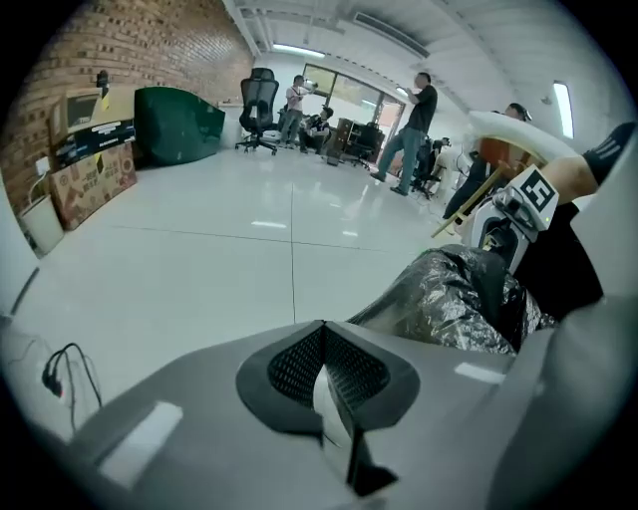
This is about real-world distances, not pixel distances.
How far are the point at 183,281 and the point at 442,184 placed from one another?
3.954 m

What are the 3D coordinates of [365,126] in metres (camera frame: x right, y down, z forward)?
(1.095, -3.110, 3.069)

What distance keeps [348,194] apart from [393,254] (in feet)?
2.389

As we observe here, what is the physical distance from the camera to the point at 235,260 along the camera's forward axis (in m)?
0.415

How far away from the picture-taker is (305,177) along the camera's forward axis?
129.4cm

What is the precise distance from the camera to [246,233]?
1.707 ft

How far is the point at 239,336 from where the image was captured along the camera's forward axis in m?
0.269

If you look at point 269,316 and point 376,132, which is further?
point 376,132

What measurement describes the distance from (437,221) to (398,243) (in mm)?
1228

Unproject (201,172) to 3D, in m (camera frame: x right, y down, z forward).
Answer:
(-0.917, -0.591, 0.900)

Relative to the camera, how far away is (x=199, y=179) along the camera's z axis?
2.615 feet

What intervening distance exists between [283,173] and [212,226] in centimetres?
95.0

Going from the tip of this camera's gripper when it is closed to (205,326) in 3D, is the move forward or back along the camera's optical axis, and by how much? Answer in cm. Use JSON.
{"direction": "forward", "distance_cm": 14.8}

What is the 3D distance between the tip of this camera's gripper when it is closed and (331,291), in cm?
32.3

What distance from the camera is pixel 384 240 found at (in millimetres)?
752

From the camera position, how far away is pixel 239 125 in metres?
1.731

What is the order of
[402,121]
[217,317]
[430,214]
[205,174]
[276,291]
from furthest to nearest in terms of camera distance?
[402,121], [430,214], [205,174], [276,291], [217,317]

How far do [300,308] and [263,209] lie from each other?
51.6 cm

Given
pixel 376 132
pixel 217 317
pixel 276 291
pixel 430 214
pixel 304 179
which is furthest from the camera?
pixel 376 132

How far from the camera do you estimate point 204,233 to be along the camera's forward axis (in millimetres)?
459

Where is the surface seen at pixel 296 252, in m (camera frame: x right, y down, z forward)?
(-0.086, 0.009, 0.513)

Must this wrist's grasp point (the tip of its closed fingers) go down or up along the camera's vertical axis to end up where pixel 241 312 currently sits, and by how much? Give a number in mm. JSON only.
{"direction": "down", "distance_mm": 92}

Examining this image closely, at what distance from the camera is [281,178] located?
1112 mm

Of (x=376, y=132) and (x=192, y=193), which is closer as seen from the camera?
(x=192, y=193)

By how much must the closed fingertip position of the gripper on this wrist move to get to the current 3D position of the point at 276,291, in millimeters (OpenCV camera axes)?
(-126, 56, 270)

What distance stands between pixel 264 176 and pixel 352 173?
1.554 meters

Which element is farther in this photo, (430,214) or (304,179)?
(430,214)
